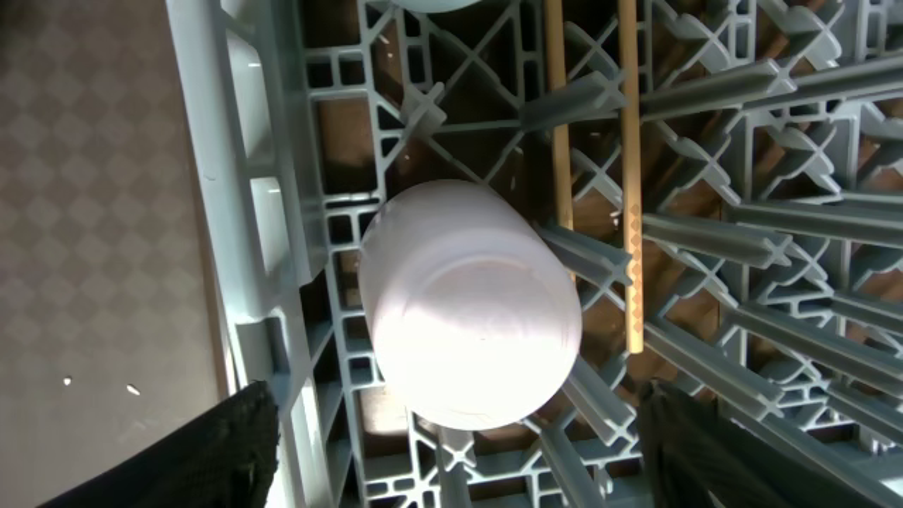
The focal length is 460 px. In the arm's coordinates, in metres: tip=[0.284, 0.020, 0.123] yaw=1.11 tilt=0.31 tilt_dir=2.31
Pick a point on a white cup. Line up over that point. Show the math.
White cup: pixel (469, 295)
Spot straight below the gripper: (435, 372)
Error right in the picture ≈ 0.008 m
Error up in the picture ≈ 0.021 m
Picture right, in the arm's axes = (cos(yaw), sin(yaw)) = (cos(1.11), sin(1.11)) = (0.445, 0.896)
Picture up, in the arm's axes = (-sin(yaw), cos(yaw)) = (-0.896, 0.445)
Move = error right * picture right + error up * picture up = 0.008 * (0.445, 0.896) + 0.021 * (-0.896, 0.445) = (-0.015, 0.017) m
New position = tip + move = (0.284, 0.020) + (-0.015, 0.017) = (0.269, 0.037) m
Distance to move = sqrt((-0.015)^2 + 0.017^2) = 0.023 m
Lined up already (within 0.02 m)? 0.023 >= 0.02, so no
